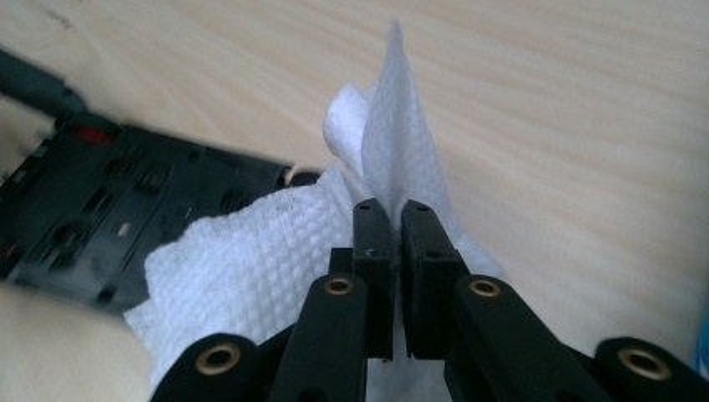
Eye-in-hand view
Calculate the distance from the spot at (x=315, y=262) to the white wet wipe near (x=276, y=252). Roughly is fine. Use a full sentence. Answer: The 3D distance between the spot at (x=315, y=262) and the white wet wipe near (x=276, y=252) comes to 1 centimetre.
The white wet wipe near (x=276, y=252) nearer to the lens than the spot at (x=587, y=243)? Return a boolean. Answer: True
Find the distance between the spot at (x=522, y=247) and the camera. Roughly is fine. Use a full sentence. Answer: The z-distance from the camera to the spot at (x=522, y=247) is 13 centimetres.
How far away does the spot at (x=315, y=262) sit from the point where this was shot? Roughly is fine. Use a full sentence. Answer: Relative to the camera, the spot at (x=315, y=262) sits at a depth of 9 centimetres.
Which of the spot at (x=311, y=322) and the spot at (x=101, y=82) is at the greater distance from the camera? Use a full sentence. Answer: Of the spot at (x=311, y=322) and the spot at (x=101, y=82), the one sitting further away is the spot at (x=101, y=82).
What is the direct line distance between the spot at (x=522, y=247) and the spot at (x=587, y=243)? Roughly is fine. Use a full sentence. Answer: The actual distance between the spot at (x=522, y=247) and the spot at (x=587, y=243) is close to 2 centimetres.
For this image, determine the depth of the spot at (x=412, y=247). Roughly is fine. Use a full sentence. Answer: Judging by eye, the spot at (x=412, y=247) is 8 centimetres from the camera.
